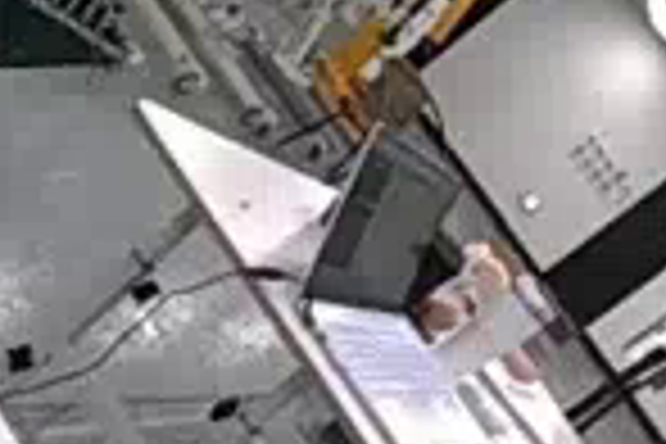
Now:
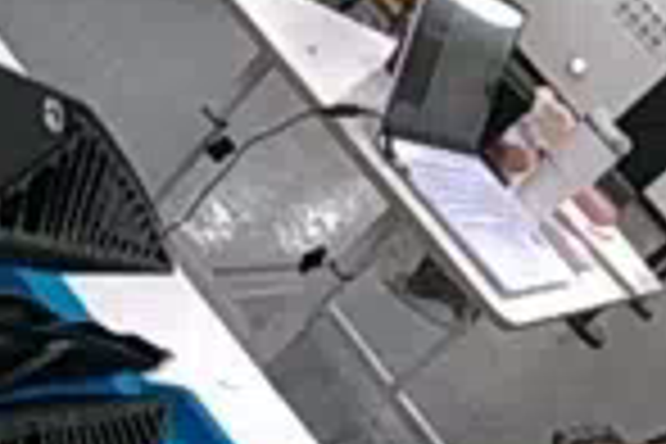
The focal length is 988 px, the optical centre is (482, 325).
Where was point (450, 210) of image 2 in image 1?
[363, 378]
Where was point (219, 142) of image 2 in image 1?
[145, 285]
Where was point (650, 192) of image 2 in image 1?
[592, 331]
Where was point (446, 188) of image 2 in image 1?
[361, 354]
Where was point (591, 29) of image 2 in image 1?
[546, 170]
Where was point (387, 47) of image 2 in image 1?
[324, 199]
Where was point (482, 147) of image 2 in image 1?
[409, 305]
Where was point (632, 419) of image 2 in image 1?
out of view
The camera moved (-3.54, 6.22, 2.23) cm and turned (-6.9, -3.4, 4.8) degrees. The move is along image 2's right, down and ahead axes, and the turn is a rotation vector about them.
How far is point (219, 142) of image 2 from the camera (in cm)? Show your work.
Same point in image 1: (145, 285)
Lens distortion: small
Corrected for the turn = (145, 285) rotated by (6.9, 3.4, -4.8) degrees = (199, 192)
Shift in y = 192 − 142 = 50 px
Pixels from centre = 192 − 325 = -133 px
Depth = (focal length × move down − pixels from centre × move ahead) ÷ shift = (988 × 6.22 − (-133) × 2.23) ÷ 50 = (6145.36 − (-296.59)) ÷ 50 = 6441.95 ÷ 50 = 128.8 cm
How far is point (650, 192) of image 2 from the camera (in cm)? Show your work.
Same point in image 1: (592, 331)
Lens distortion: small
Corrected for the turn = (592, 331) rotated by (6.9, 3.4, -4.8) degrees = (648, 199)
Shift in y = 199 − 192 = 7 px, too small to triangulate
Depth ≈ 903.3 cm
